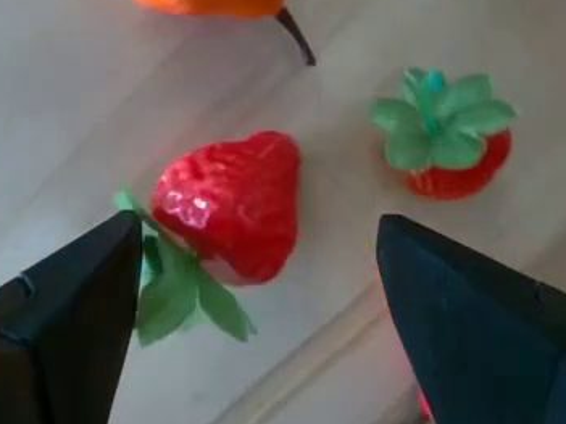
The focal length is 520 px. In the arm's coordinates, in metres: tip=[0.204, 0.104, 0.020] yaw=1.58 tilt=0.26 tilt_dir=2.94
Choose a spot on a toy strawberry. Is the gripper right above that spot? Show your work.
Toy strawberry: pixel (228, 205)
Going straight down, the gripper lands at: (261, 245)
Offset right in the picture ≈ -0.008 m
Offset up in the picture ≈ 0.010 m
Picture right, in the arm's axes = (cos(yaw), sin(yaw)) = (cos(1.58), sin(1.58)) = (-0.009, 1.000)
Picture up, in the arm's axes = (-sin(yaw), cos(yaw)) = (-1.000, -0.009)
Move = offset right · picture right + offset up · picture up = -0.008 · (-0.009, 1.000) + 0.010 · (-1.000, -0.009) = (-0.010, -0.008) m
Target = tip + move = (0.204, 0.104) + (-0.010, -0.008) = (0.194, 0.096) m
Distance to move = √((-0.010)² + (-0.008)²) = 0.013 m
Lined up (within 0.02 m)? 0.013 < 0.02, so yes
